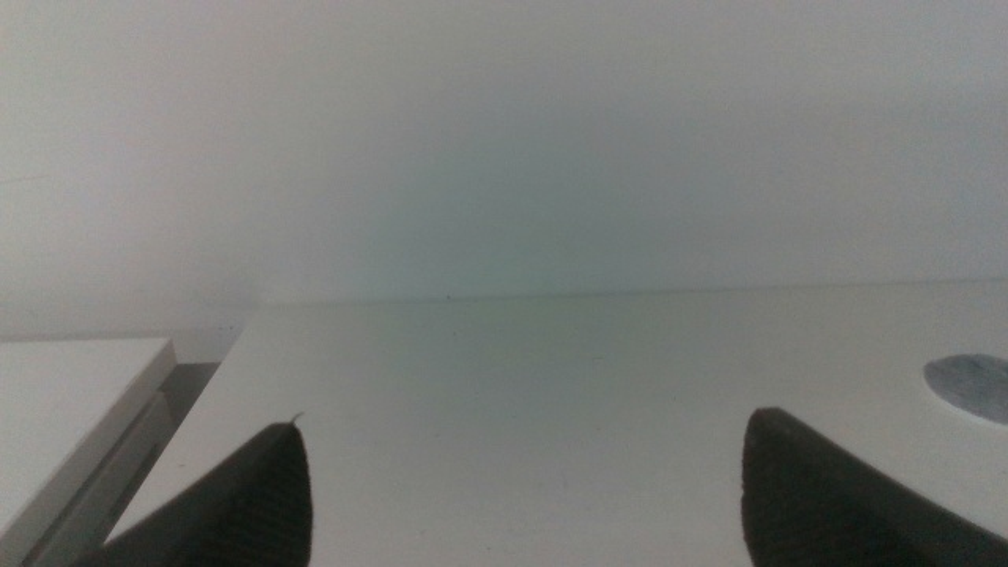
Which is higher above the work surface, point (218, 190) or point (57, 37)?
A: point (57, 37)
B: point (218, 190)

A

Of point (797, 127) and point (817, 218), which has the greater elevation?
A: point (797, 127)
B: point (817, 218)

A

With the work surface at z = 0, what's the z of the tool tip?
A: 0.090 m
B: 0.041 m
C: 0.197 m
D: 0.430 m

C

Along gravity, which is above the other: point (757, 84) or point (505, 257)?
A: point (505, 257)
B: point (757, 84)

B

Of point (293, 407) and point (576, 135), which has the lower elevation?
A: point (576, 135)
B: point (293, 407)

B

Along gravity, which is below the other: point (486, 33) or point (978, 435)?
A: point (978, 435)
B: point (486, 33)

A

